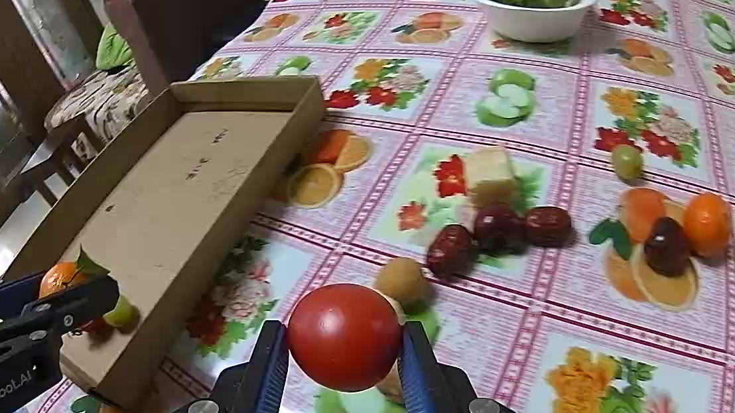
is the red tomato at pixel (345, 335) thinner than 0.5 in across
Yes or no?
No
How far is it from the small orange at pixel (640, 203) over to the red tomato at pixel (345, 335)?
Around 8.7 in
